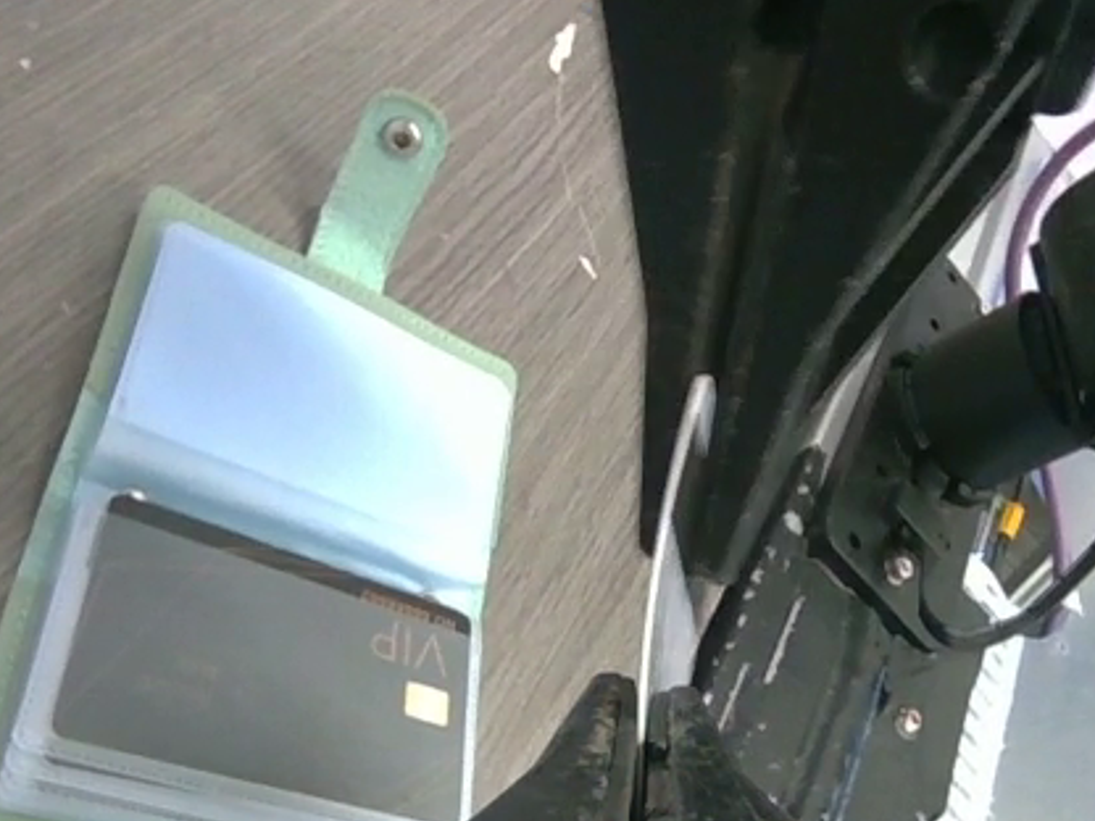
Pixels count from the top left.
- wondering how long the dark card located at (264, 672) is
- 0.083 meters, roughly.
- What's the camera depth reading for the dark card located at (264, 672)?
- That's 0.232 meters.
